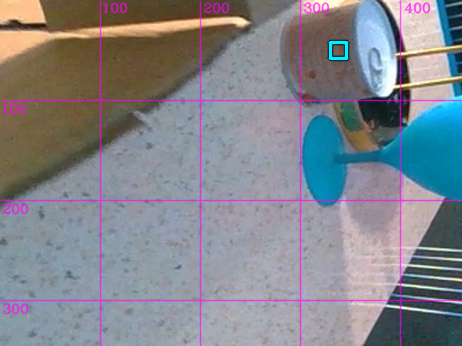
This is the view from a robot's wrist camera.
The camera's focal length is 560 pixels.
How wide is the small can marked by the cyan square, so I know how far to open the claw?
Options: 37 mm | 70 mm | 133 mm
70 mm
